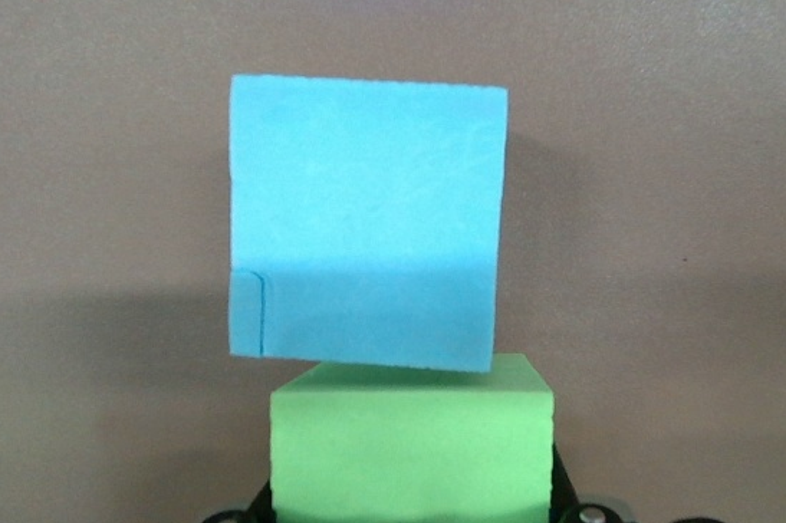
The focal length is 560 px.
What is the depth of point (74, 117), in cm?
17.0
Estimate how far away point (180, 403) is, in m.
0.184
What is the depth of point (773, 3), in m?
0.162
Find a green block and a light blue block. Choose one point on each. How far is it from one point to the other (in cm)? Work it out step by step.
Green block: at (411, 474), depth ≈ 11.4 cm
Light blue block: at (367, 183), depth ≈ 10.7 cm
Difference across the image ≈ 6.0 cm
Depth difference = 11.4 − 10.7 = 0.7 cm
Distance = √(difference across the image² + depth difference²) = √(6.0² + 0.7²) = 6.0 cm
